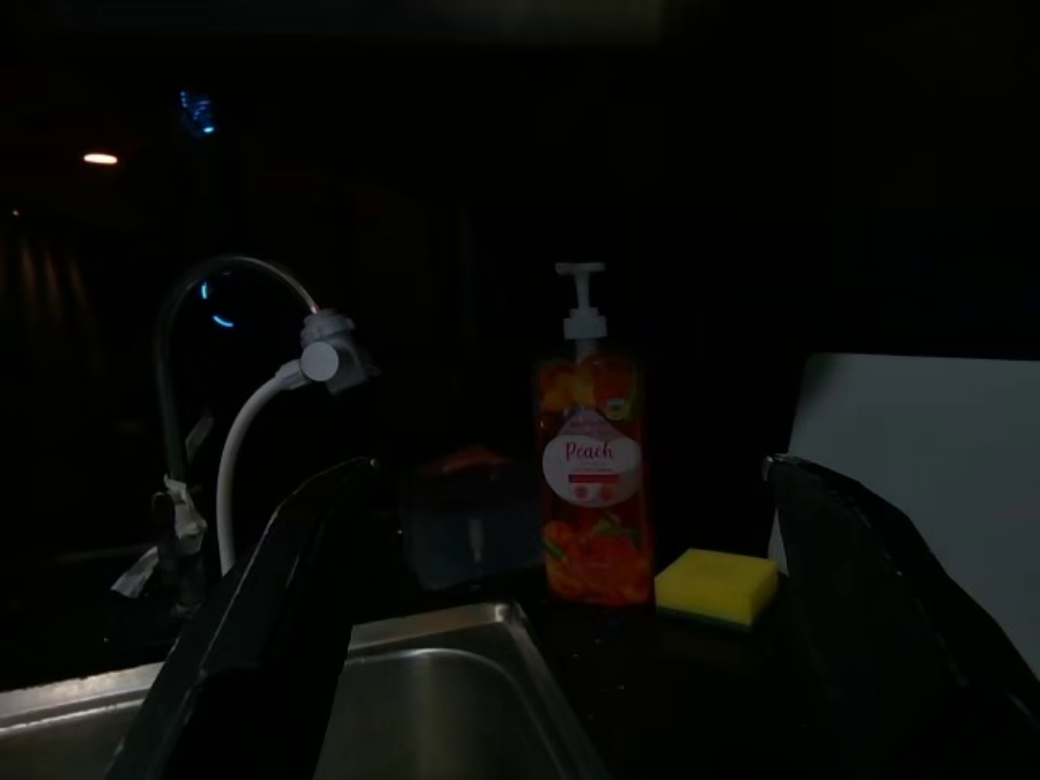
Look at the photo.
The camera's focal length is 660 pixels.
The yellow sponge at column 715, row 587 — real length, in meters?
Roughly 0.085 m.
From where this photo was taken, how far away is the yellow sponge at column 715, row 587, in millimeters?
Roughly 475 mm.
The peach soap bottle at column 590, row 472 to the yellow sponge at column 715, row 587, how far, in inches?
Roughly 4.8 in.
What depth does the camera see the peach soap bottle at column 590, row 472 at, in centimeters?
Roughly 48.7 cm.
